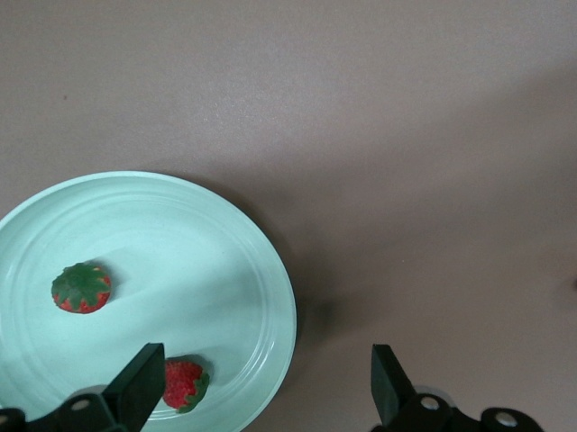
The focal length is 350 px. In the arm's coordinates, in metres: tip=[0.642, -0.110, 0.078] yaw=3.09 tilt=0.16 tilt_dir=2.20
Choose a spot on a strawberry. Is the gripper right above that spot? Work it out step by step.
Strawberry: at (81, 290)
Spot straight below the gripper: (265, 292)
Error right in the image ≈ -0.110 m
Error up in the image ≈ 0.013 m
Image right, in the arm's axes = (cos(yaw), sin(yaw)) = (cos(3.09), sin(3.09)) = (-0.999, 0.052)
Image up, in the arm's axes = (-sin(yaw), cos(yaw)) = (-0.052, -0.999)
Move = error right · image right + error up · image up = -0.110 · (-0.999, 0.052) + 0.013 · (-0.052, -0.999) = (0.109, -0.019) m
Target = tip + move = (0.642, -0.110) + (0.109, -0.019) = (0.751, -0.129) m
Distance to move = √(0.109² + (-0.019)²) = 0.111 m
Lined up (within 0.02 m)? 0.111 ≥ 0.02, so no
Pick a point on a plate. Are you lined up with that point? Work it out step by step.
Plate: at (199, 276)
Spot straight below the gripper: (265, 292)
Error right in the image ≈ -0.044 m
Error up in the image ≈ 0.011 m
Image right, in the arm's axes = (cos(yaw), sin(yaw)) = (cos(3.09), sin(3.09)) = (-0.999, 0.052)
Image up, in the arm's axes = (-sin(yaw), cos(yaw)) = (-0.052, -0.999)
Move = error right · image right + error up · image up = -0.044 · (-0.999, 0.052) + 0.011 · (-0.052, -0.999) = (0.043, -0.013) m
Target = tip + move = (0.642, -0.110) + (0.043, -0.013) = (0.685, -0.123) m
Distance to move = √(0.043² + (-0.013)²) = 0.045 m
Lined up (within 0.02 m)? 0.045 ≥ 0.02, so no
